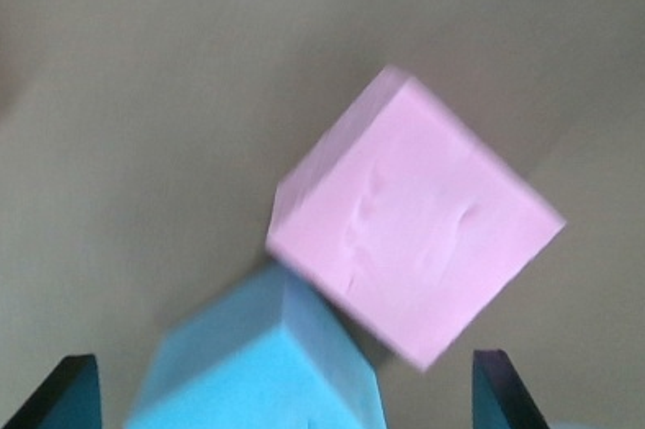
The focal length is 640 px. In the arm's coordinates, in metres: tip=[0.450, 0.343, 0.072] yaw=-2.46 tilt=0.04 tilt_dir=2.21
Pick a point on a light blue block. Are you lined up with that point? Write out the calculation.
Light blue block: pixel (266, 415)
Going straight down, the gripper lands at: (291, 315)
Gap right in the image ≈ -0.008 m
Gap up in the image ≈ -0.029 m
Image right, in the arm's axes = (cos(yaw), sin(yaw)) = (cos(-2.46), sin(-2.46)) = (-0.777, -0.630)
Image up, in the arm's axes = (-sin(yaw), cos(yaw)) = (0.630, -0.777)
Move = gap right × image right + gap up × image up = -0.008 × (-0.777, -0.630) + (-0.029) × (0.630, -0.777) = (-0.012, 0.028) m
Target = tip + move = (0.450, 0.343) + (-0.012, 0.028) = (0.438, 0.371) m
Distance to move = √((-0.012)² + 0.028²) = 0.030 m
Lined up (within 0.02 m)? 0.030 ≥ 0.02, so no
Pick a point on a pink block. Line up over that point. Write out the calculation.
Pink block: pixel (413, 212)
Going straight down, the gripper lands at: (291, 315)
Gap right in the image ≈ 0.035 m
Gap up in the image ≈ 0.033 m
Image right, in the arm's axes = (cos(yaw), sin(yaw)) = (cos(-2.46), sin(-2.46)) = (-0.777, -0.630)
Image up, in the arm's axes = (-sin(yaw), cos(yaw)) = (0.630, -0.777)
Move = gap right × image right + gap up × image up = 0.035 × (-0.777, -0.630) + 0.033 × (0.630, -0.777) = (-0.006, -0.048) m
Target = tip + move = (0.450, 0.343) + (-0.006, -0.048) = (0.444, 0.295) m
Distance to move = √((-0.006)² + (-0.048)²) = 0.048 m
Already lined up (within 0.02 m)? 0.048 ≥ 0.02, so no
